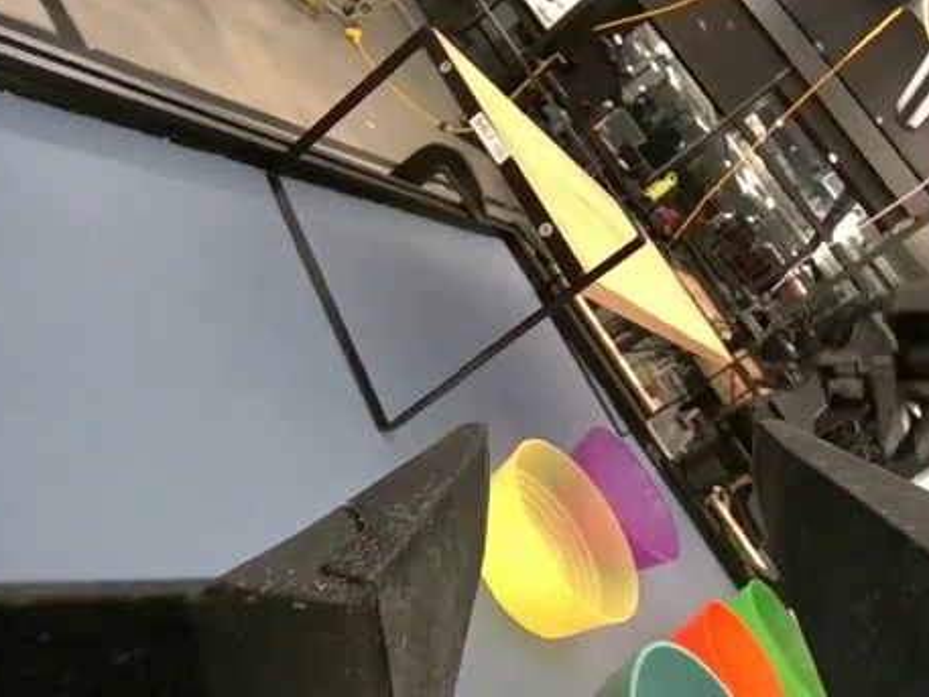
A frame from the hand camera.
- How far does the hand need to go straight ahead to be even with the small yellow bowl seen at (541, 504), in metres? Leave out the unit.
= 0.301
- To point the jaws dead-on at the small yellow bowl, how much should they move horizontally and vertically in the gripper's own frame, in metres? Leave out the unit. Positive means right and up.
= (-0.026, -0.215)
